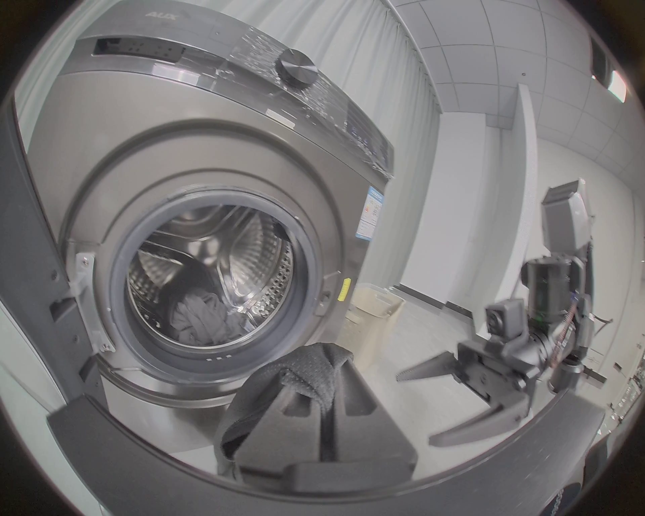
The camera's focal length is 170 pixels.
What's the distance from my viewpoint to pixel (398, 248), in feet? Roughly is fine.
6 ft
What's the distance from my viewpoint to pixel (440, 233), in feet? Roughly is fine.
7 ft
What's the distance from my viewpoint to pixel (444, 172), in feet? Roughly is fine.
6 ft
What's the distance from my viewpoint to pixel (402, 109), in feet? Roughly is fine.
4 ft
